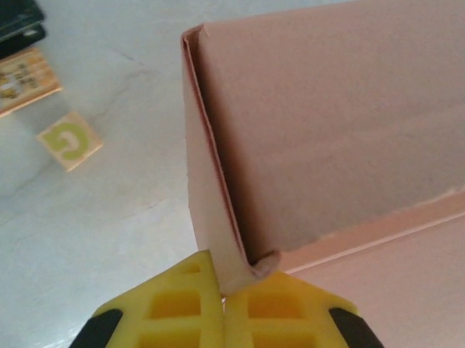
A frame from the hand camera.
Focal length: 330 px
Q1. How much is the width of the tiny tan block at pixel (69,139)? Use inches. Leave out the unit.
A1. 1.2

